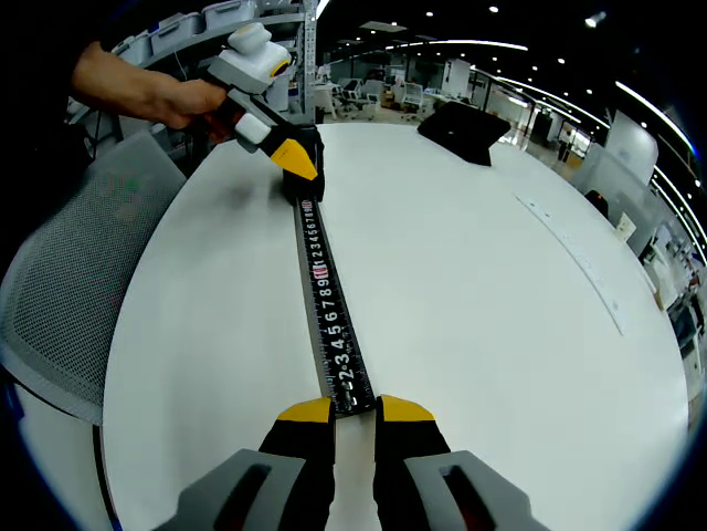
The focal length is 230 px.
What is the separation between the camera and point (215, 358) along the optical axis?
0.14m

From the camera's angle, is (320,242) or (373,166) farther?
(373,166)

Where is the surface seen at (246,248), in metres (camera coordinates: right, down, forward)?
(-0.103, -0.031, 0.204)

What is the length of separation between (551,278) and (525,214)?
5.62 inches

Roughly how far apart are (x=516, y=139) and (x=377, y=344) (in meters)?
5.33

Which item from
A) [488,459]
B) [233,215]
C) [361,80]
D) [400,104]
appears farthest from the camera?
[400,104]

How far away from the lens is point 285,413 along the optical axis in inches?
3.25

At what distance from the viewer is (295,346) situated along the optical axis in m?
0.15

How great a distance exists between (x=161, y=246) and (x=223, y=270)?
4.57 inches

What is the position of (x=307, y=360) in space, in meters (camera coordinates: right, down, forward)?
(-0.031, 0.051, 0.144)

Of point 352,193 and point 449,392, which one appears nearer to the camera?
point 449,392

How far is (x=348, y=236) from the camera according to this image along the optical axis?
8.71 inches

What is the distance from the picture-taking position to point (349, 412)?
10.6 centimetres

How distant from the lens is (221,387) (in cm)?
12.4

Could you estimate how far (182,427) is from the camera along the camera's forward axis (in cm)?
10.0

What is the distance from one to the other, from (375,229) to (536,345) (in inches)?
7.55

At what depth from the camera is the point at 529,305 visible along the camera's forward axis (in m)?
0.18

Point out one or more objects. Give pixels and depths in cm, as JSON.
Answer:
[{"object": "blade", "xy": [329, 311], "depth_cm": 15.0}]
